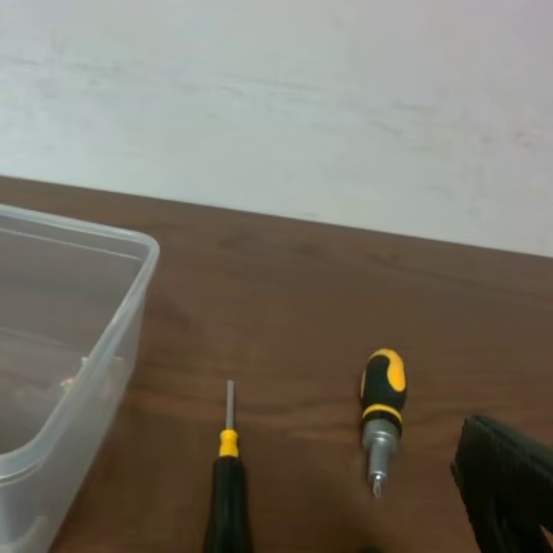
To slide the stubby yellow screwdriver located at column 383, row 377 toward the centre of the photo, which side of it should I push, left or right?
right
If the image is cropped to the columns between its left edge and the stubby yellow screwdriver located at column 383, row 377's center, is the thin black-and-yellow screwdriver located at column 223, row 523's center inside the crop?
yes
